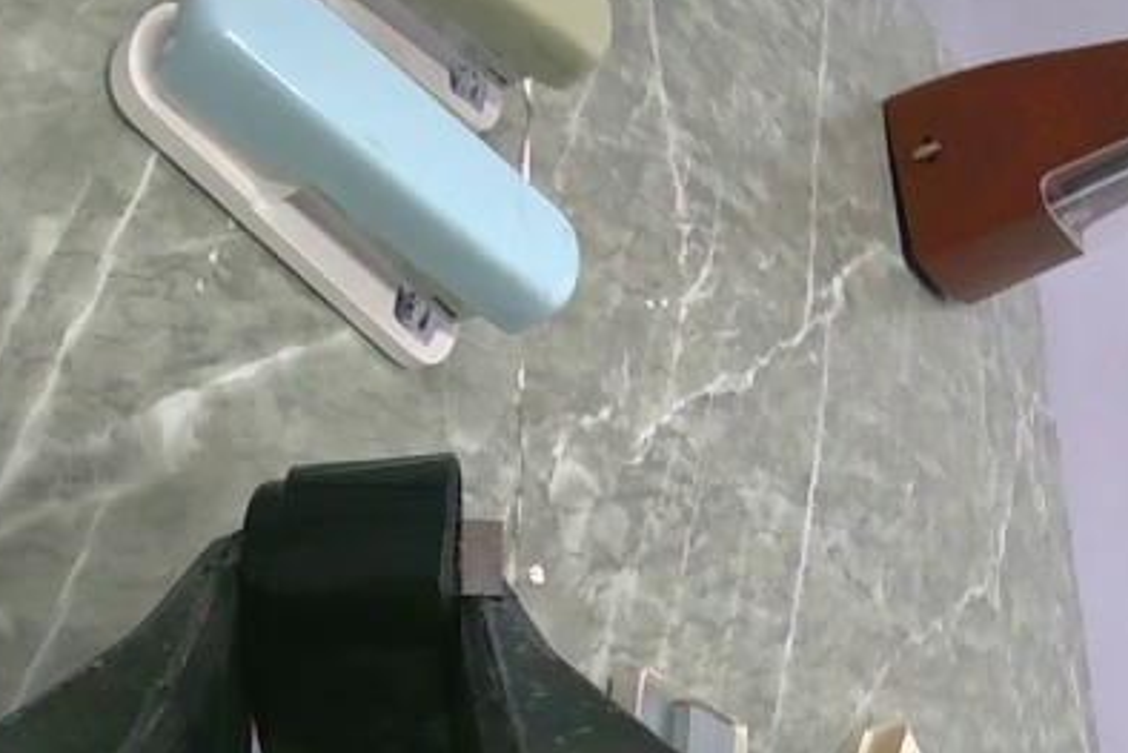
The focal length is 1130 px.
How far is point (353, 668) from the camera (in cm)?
13.9
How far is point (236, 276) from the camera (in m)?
0.249
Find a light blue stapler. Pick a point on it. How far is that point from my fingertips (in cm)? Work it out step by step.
Where the fingertips would meet: at (366, 579), depth ≈ 14.9 cm
Light blue stapler: at (330, 153), depth ≈ 22.6 cm
Forward = object depth - fingertip depth = 22.6 - 14.9 = 7.7 cm
Right of the fingertips ≈ -1.0 cm
Down from the fingertips ≈ -7.7 cm
Distance = √(forward² + right² + down²) = √(7.7² + (-1.0)² + (-7.7)²) = 10.9 cm
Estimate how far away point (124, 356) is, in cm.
22.3
